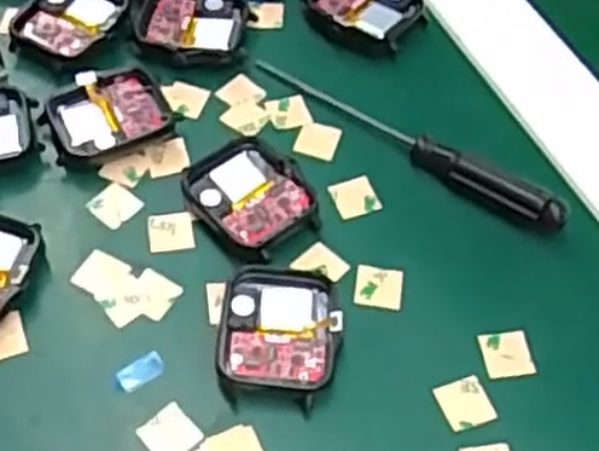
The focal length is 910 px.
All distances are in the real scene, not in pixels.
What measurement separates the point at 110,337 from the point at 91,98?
10.0 cm

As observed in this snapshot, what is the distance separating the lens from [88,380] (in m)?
0.28

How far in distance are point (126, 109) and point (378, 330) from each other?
0.13 meters

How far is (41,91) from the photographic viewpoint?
1.135ft

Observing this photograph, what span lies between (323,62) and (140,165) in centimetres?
9.1

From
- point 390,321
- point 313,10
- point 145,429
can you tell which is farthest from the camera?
point 313,10

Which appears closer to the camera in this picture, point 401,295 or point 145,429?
point 145,429

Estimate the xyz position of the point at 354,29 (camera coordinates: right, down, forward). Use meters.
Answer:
(0.022, -0.080, 0.371)

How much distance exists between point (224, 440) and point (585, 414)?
0.11 metres

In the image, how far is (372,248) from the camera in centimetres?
32.0

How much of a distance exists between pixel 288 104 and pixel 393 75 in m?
0.05

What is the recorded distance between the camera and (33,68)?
1.167ft

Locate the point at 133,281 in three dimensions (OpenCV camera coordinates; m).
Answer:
(-0.057, 0.019, 0.306)

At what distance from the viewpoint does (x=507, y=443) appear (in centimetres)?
28.1

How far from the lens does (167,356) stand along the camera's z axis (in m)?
0.29

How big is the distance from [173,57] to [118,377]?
5.34 inches

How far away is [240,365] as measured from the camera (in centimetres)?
28.4

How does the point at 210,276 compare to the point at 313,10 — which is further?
the point at 313,10

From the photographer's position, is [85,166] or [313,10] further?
[313,10]

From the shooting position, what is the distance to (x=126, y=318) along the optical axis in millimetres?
300

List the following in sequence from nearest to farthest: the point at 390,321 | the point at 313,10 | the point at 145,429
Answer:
the point at 145,429 < the point at 390,321 < the point at 313,10

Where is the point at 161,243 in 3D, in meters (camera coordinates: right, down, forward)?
(-0.049, 0.006, 0.318)

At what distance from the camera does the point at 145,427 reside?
0.28 metres
